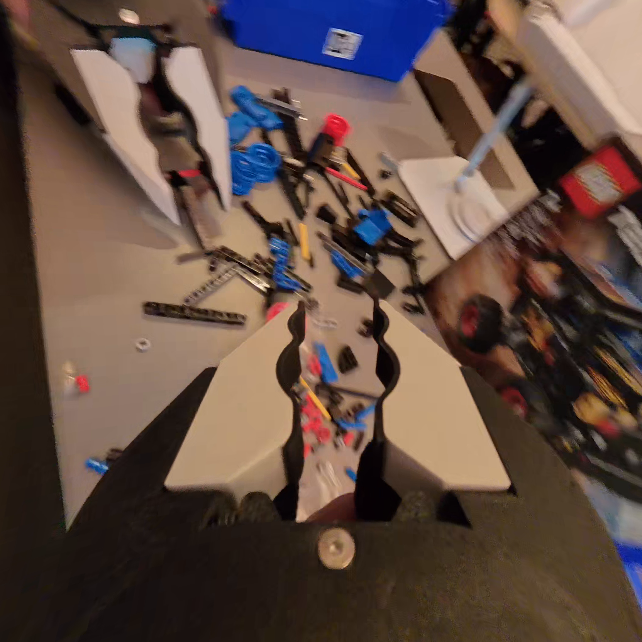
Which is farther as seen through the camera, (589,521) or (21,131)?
(21,131)

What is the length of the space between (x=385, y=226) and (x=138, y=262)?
23.2 centimetres

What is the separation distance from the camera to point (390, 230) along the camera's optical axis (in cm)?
34.5

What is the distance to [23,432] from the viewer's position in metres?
0.171

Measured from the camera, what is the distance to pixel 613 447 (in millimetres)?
205

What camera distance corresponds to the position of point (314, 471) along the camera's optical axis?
224mm

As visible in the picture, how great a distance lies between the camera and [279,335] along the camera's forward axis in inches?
4.24

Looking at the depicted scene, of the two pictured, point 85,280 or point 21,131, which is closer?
point 85,280

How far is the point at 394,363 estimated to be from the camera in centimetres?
9.5

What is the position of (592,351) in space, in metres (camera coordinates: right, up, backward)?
(0.191, -0.022, -0.205)

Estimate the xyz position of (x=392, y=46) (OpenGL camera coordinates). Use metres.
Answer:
(0.102, 0.379, -0.443)

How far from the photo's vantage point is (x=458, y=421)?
7.3 cm

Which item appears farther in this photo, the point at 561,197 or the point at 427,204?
the point at 427,204

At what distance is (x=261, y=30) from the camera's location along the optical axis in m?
0.379

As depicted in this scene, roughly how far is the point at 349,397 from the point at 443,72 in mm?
642

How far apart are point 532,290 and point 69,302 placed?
33.1cm

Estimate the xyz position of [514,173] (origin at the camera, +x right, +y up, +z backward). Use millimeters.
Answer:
(335, 251, -526)

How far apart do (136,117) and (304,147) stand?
0.191m

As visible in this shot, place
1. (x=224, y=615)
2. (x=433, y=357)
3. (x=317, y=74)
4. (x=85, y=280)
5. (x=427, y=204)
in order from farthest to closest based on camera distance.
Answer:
(x=317, y=74) > (x=427, y=204) > (x=85, y=280) > (x=433, y=357) > (x=224, y=615)

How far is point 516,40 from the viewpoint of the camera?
28.8 cm

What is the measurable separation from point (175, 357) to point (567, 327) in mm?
283

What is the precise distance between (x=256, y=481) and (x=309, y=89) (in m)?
0.474

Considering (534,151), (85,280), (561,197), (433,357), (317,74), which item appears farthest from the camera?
(534,151)
